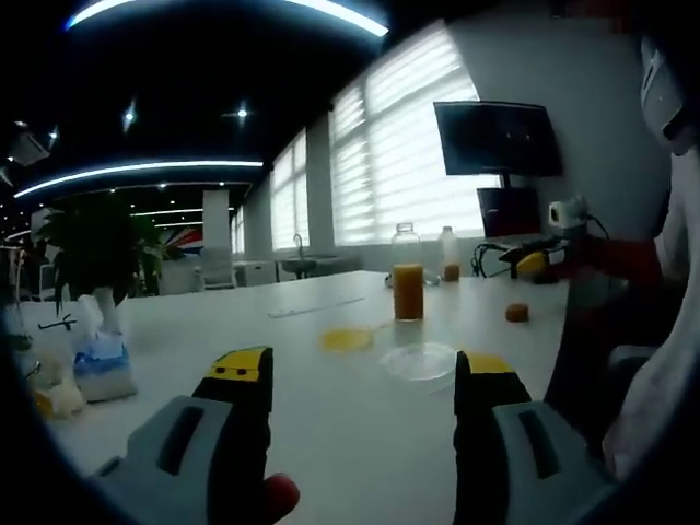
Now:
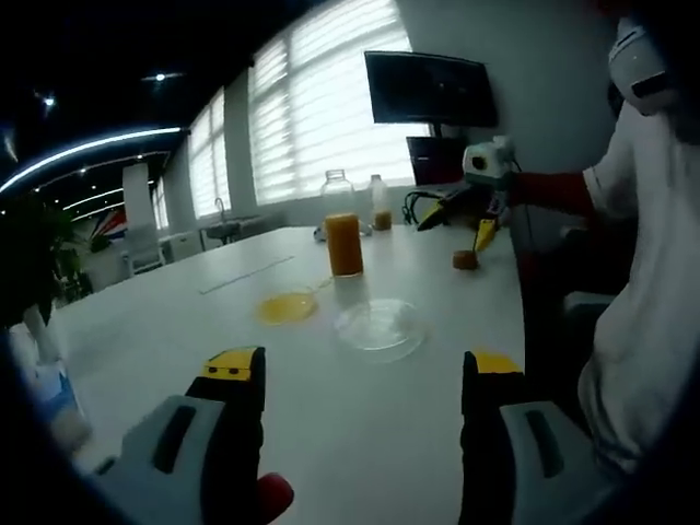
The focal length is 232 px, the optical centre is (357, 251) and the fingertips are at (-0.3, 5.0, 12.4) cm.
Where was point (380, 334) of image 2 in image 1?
[427, 370]
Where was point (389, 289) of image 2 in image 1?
[444, 334]
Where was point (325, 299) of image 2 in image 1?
[383, 337]
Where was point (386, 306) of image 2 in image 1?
[438, 348]
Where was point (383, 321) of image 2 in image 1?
[432, 360]
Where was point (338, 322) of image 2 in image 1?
[390, 356]
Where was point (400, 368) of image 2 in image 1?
[439, 399]
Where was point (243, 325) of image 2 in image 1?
[304, 348]
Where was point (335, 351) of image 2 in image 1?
[381, 379]
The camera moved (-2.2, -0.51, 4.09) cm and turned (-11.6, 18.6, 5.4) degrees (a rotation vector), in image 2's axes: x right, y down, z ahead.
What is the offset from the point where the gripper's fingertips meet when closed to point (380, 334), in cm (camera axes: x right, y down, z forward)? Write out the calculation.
In image 1: (427, 370)
Lens distortion: too large to triangulate
Depth ≈ 25.9 cm
Right of the camera ≈ 2.7 cm
Down from the camera ≈ 9.7 cm
From the fingertips = (right, down, depth) − fingertips = (2.7, 9.7, 25.9) − (-0.3, 5.0, 12.4) = (3.0, 4.7, 13.5) cm
Would the fingertips close on that exact spot? no
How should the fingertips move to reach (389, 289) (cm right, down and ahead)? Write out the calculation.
In image 1: (444, 334)
Lens distortion: too large to triangulate
Depth ≈ 37.8 cm
Right of the camera ≈ 5.4 cm
Down from the camera ≈ 6.2 cm
From the fingertips = (right, down, depth) − fingertips = (5.4, 6.2, 37.8) − (-0.3, 5.0, 12.4) = (5.7, 1.2, 25.4) cm
Would the fingertips close on that exact spot? no
